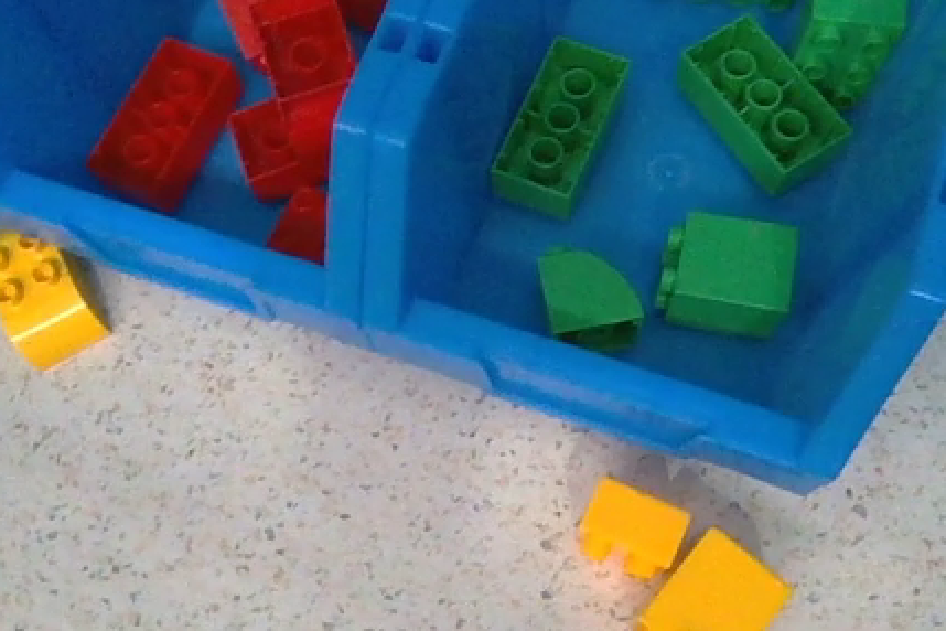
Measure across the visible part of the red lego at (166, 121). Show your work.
Real size ≈ 3.7 cm
Edges: (125, 98), (210, 147)
Size in pixels = √((210 - 125)² + (147 - 98)²) = 98 px
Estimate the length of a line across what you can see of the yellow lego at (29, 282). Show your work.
Real size ≈ 5.5 cm
Edges: (1, 231), (69, 355)
Size in pixels = √((69 - 1)² + (355 - 231)²) = 141 px
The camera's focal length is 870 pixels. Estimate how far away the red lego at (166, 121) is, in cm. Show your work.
Distance from the camera = focal length · real size / size in pixels = 870 · 3.7 / 98 = 32.8 cm
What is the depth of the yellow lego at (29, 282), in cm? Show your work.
Distance from the camera = focal length · real size / size in pixels = 870 · 5.5 / 141 = 33.9 cm
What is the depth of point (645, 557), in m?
0.275
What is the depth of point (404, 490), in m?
0.317
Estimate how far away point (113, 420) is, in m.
0.333
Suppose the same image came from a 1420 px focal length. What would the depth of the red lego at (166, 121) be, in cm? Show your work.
Distance from the camera = focal length · real size / size in pixels = 1420 · 3.7 / 98 = 53.6 cm
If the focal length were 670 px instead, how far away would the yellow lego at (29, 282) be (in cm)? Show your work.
Distance from the camera = focal length · real size / size in pixels = 670 · 5.5 / 141 = 26.1 cm
